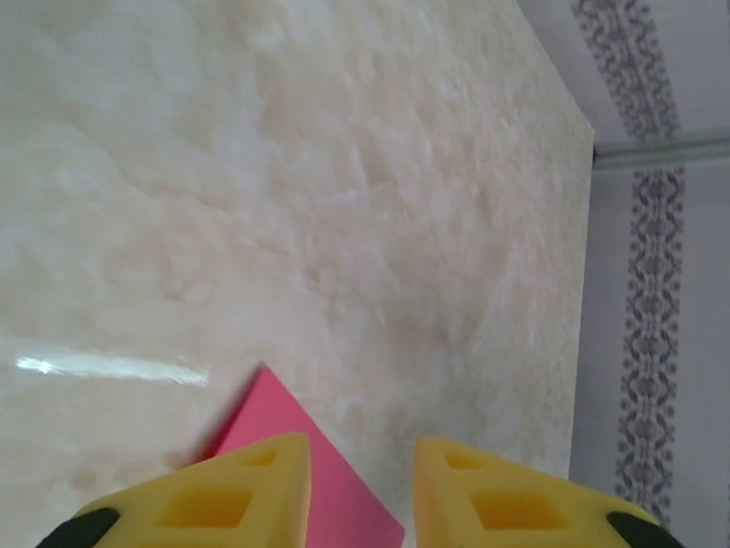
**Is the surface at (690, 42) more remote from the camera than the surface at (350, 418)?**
yes

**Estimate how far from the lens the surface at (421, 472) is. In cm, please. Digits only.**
8

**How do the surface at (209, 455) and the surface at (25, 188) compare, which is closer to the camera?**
surface at (25, 188)

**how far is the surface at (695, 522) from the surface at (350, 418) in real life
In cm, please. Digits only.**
63

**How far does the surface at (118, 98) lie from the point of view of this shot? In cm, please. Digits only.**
19

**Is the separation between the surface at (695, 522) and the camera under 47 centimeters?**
no

